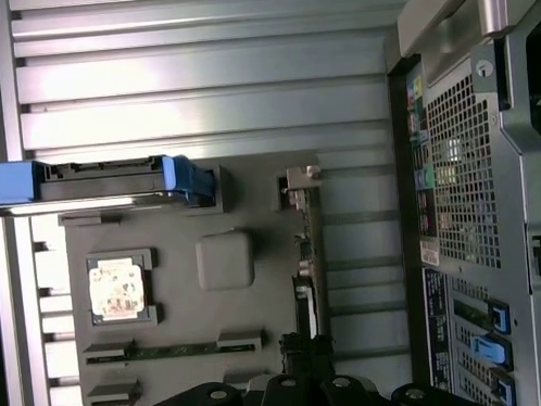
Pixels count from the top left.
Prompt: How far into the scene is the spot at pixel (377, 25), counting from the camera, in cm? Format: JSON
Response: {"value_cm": 37.0}

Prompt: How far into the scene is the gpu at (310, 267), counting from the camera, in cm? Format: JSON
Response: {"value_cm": 29.0}

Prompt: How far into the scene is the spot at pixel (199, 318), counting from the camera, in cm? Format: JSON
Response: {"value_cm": 36.4}

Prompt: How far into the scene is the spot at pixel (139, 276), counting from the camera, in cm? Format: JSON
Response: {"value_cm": 35.1}

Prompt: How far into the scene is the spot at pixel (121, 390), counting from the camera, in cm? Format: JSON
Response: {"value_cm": 34.7}

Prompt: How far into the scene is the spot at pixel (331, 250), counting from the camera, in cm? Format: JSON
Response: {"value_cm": 36.9}

